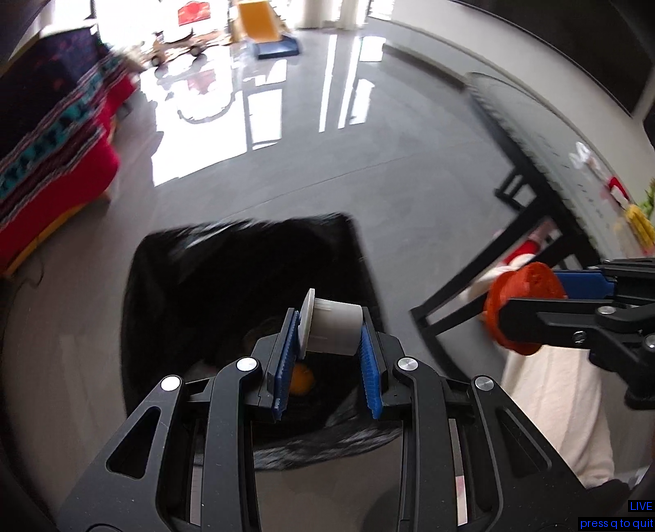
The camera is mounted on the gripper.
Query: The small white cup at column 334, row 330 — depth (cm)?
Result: 10.3
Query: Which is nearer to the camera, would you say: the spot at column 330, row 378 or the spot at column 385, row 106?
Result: spot at column 330, row 378
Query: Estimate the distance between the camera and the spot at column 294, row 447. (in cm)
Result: 24.1
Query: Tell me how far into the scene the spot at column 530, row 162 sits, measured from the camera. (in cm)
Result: 19.0
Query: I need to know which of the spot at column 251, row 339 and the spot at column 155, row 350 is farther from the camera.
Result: spot at column 251, row 339
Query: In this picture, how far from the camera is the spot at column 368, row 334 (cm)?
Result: 9.7
